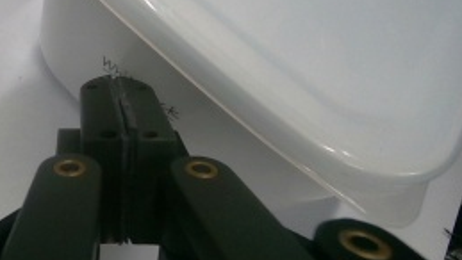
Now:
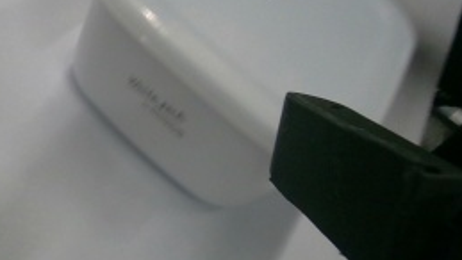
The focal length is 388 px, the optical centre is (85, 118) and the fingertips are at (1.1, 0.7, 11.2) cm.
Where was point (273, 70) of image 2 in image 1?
[308, 38]
